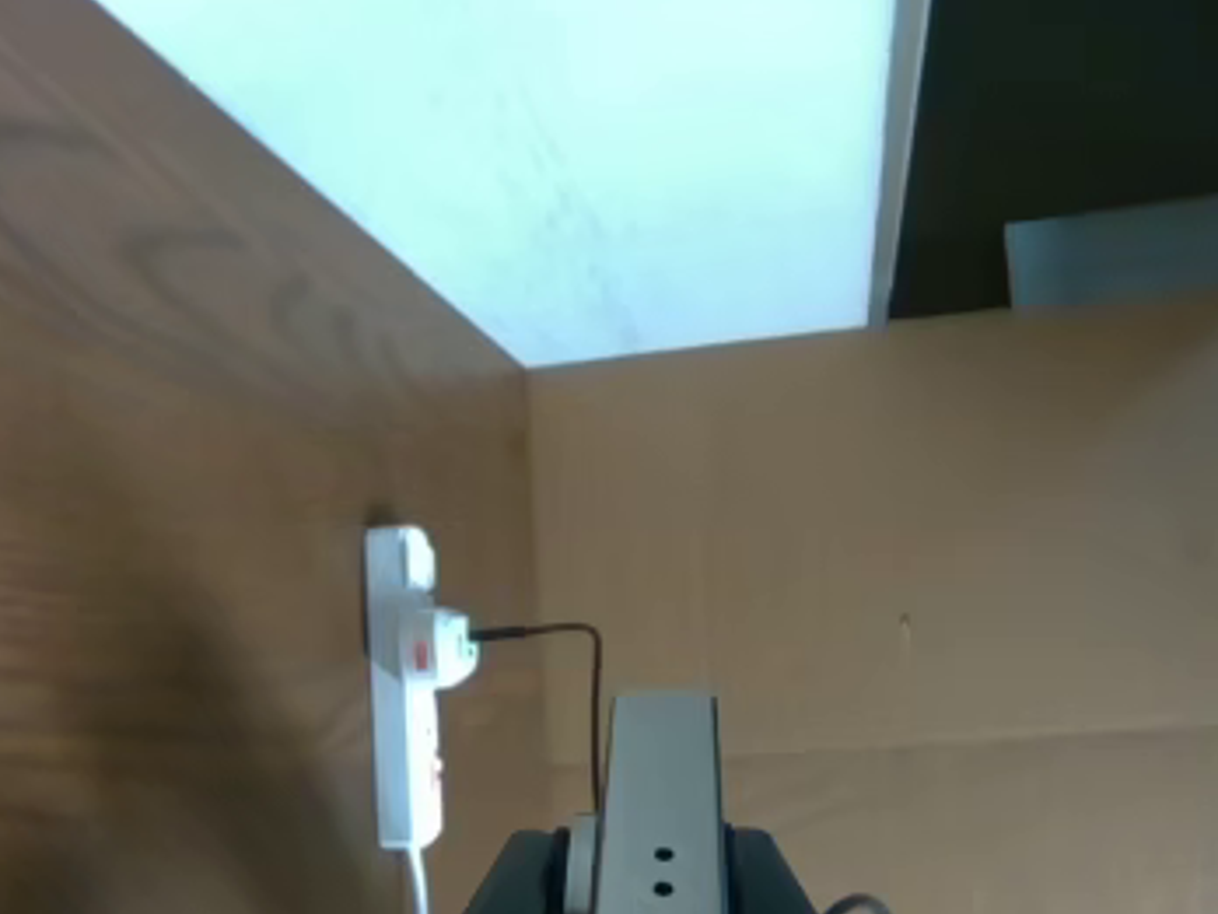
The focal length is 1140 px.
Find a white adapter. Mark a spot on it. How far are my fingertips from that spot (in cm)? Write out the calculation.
Where the fingertips would meet: pixel (633, 890), depth: about 9.5 cm
White adapter: pixel (421, 649), depth: about 71.1 cm
Ahead = object depth - fingertip depth = 71.1 - 9.5 = 61.6 cm
Right of the fingertips: about -13.9 cm
Down from the fingertips: about 6.7 cm
Distance = sqrt(ahead^2 + right^2 + down^2) = sqrt(61.6^2 + (-13.9)^2 + 6.7^2) = 63.5 cm
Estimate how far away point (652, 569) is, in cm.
113.6
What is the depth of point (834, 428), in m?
1.12
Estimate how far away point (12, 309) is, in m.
0.43
